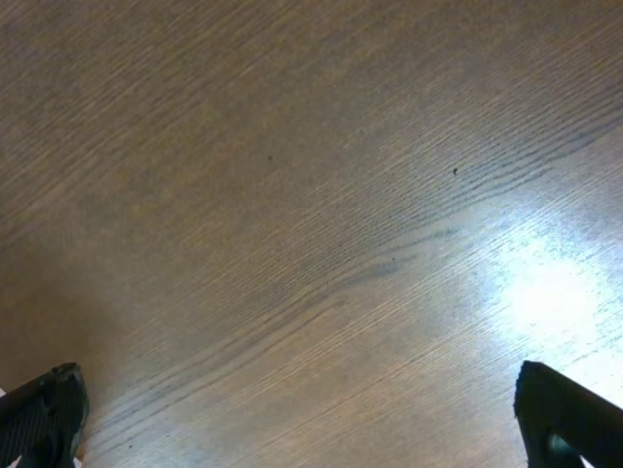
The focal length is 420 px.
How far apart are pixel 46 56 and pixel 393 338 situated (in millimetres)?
303

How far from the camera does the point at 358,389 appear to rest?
0.333 meters

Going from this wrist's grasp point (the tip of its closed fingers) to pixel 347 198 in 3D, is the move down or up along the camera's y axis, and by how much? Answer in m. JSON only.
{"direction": "up", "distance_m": 0.059}

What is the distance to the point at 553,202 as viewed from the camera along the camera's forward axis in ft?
1.003

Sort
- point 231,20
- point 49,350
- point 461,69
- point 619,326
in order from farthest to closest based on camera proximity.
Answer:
1. point 619,326
2. point 49,350
3. point 461,69
4. point 231,20

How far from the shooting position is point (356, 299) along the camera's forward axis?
312mm

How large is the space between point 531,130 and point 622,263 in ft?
0.423

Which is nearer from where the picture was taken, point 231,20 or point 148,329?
point 231,20

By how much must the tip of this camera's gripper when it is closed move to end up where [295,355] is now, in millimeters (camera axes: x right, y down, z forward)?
(-8, 58, 225)

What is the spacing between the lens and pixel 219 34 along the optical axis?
0.255m

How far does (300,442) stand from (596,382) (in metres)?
0.246

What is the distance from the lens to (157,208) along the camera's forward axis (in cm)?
28.0

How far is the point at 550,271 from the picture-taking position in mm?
320

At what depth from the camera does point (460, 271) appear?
1.028 ft

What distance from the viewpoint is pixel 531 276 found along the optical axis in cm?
32.0

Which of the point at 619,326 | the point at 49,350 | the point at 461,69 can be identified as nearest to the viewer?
the point at 461,69

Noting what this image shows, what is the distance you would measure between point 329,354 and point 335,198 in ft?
0.395

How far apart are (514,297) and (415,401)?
112 mm

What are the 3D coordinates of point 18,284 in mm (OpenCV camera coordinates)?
(-206, 35, 285)

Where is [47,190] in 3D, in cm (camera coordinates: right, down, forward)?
(-17.5, -2.9, 26.9)

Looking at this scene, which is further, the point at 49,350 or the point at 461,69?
the point at 49,350

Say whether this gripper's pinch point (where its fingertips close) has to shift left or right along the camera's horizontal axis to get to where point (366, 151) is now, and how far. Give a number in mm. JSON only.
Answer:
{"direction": "right", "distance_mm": 41}

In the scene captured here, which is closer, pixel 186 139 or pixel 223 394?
pixel 186 139

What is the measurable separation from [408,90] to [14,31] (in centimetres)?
24.5

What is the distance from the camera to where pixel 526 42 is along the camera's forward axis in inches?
10.79

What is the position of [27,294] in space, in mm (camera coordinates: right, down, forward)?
(-201, 43, 287)

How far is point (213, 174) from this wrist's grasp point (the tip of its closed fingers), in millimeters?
206
